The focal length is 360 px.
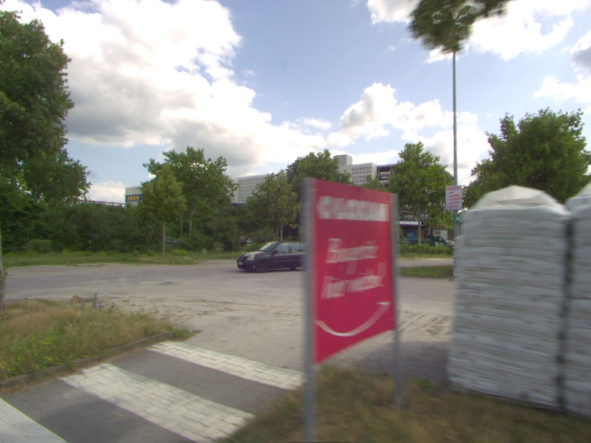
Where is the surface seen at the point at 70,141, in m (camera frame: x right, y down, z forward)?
(-4.25, -1.46, 7.17)

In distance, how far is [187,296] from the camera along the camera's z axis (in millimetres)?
8964

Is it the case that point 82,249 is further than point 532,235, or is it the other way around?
point 82,249

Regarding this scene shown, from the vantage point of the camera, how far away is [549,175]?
1508 cm

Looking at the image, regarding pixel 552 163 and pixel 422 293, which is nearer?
pixel 422 293

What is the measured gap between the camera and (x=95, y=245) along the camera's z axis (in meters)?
28.3

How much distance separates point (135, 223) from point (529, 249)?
29394mm

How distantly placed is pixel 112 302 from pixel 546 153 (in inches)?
636

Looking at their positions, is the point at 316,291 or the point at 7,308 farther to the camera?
the point at 316,291

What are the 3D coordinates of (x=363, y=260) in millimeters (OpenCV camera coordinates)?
(458, 248, 2396)

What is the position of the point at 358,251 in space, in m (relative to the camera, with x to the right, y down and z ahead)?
(0.41, 0.19, 2.31)

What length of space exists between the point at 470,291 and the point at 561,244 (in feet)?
29.6

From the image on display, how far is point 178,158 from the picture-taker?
3670 centimetres

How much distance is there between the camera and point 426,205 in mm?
48704

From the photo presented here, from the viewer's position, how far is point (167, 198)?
22934 millimetres

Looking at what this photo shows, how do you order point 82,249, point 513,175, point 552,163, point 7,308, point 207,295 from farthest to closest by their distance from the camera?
point 82,249, point 513,175, point 552,163, point 207,295, point 7,308

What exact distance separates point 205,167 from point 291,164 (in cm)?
3802

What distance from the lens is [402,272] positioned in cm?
271

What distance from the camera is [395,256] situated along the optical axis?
105 inches

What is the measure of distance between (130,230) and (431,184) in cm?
3624

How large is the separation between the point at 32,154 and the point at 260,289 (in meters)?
6.34

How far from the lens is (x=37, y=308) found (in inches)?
262

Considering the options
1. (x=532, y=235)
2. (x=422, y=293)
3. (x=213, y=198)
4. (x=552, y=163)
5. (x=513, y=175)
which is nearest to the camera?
(x=532, y=235)
